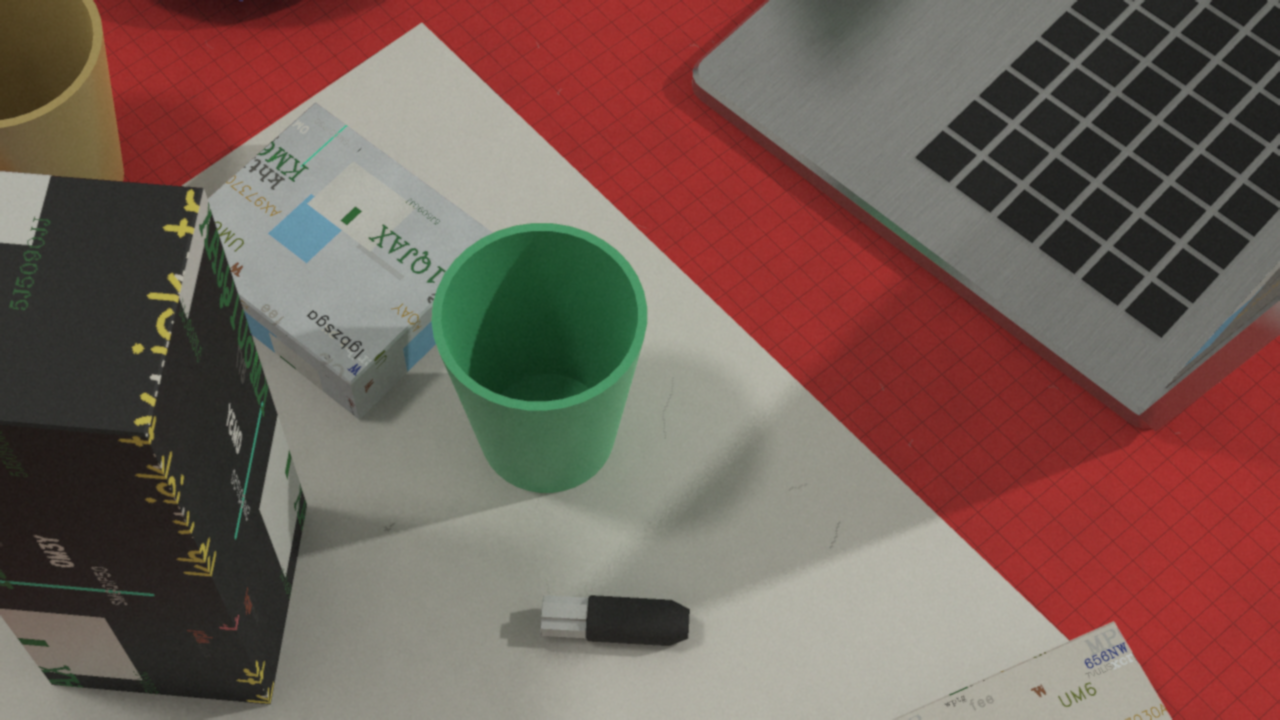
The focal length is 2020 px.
So how far away from us is the cup at (x=541, y=347) in this picture? I need it in inches. A rough figure will do. Just the number.
27

If I'm looking through this camera, how far away is the box at (x=338, y=256)? I need it in inches. A rough figure will do. Just the number.
28

In this photo, does the plug at (x=615, y=619) lie less than 10 inches from the point the shot was taken from? Yes or no?
no

Going by depth from the camera, is the spot at (x=848, y=109) the nearer one relative to the spot at (x=126, y=682)? Yes or no?
no

How far away from the viewer does the spot at (x=102, y=144) sit? I need it in inches. A rough figure will do. Just the number.
28

What's the length of the vector from the cup at (x=541, y=347) to the box at (x=338, y=256)? I need it in inches. A rough figure will do. Just the number.
3

